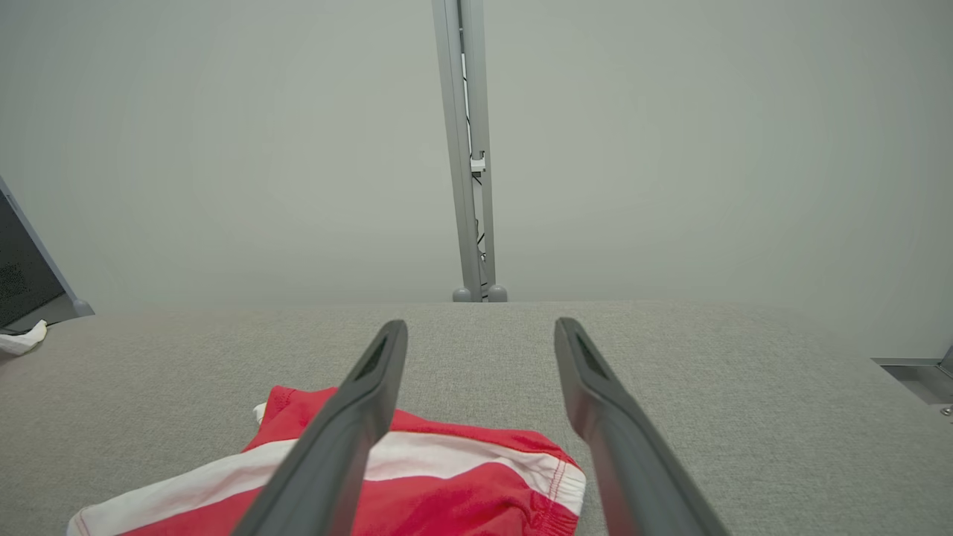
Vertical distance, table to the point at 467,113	20.4 cm
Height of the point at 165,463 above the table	0.0 cm
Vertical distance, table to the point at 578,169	11.0 cm
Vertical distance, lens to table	21.4 cm
